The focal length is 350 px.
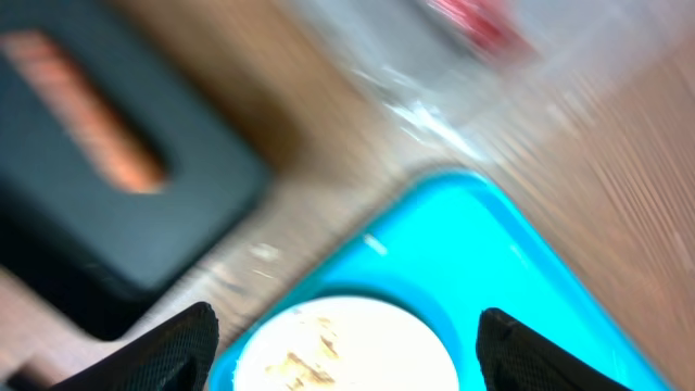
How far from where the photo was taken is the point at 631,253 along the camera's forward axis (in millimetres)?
297

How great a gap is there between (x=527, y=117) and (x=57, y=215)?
0.367m

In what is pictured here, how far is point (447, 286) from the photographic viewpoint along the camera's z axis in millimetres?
296

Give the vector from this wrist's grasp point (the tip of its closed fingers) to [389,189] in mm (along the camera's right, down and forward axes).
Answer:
(33, -39, 180)

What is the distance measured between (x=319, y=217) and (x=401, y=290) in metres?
0.092

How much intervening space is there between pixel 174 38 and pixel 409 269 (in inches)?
9.67

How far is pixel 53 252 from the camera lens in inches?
10.71

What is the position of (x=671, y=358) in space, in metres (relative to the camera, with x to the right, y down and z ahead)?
(0.302, 0.152, 0.327)

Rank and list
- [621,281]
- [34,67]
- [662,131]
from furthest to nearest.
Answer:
[621,281]
[662,131]
[34,67]

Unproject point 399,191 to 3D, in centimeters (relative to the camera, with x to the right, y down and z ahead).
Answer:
(3.9, -0.4, 27.6)

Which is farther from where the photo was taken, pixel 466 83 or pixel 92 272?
pixel 92 272

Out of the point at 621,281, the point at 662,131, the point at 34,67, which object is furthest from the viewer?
the point at 621,281

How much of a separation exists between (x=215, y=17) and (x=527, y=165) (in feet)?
0.828

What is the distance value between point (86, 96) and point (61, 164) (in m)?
0.059

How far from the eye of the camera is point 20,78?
0.799 feet

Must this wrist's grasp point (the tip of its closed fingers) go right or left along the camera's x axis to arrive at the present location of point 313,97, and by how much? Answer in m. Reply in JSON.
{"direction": "left", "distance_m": 0.025}

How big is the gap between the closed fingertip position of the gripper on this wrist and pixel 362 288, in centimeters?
20.3

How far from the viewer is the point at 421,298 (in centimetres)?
29.8

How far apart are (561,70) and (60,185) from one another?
0.383m

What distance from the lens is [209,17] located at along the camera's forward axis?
239 millimetres

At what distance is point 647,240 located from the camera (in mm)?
294

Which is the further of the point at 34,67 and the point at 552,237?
the point at 552,237

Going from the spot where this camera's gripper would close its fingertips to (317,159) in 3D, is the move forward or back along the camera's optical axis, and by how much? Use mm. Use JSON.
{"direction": "forward", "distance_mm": 172}

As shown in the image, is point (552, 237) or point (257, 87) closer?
point (257, 87)

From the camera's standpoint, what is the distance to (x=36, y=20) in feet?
0.771

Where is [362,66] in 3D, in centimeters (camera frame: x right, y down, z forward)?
(1.0, -9.2, 24.9)

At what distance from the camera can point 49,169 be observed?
0.853 ft
